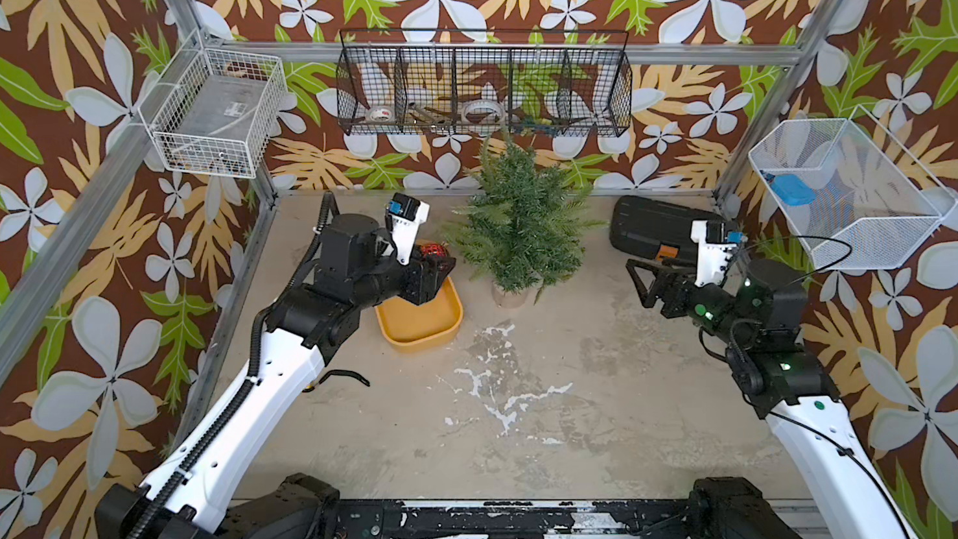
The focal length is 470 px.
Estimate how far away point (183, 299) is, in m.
0.908
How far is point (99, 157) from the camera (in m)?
0.694
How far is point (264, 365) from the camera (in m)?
0.479
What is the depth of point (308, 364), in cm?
49.4
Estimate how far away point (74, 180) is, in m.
0.647
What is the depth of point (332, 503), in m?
0.676
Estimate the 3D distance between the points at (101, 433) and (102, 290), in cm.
20.9
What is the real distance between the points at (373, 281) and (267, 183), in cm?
75.9
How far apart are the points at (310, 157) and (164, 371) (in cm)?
57.2
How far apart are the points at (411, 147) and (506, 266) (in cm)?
50.2
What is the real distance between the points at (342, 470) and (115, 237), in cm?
52.4
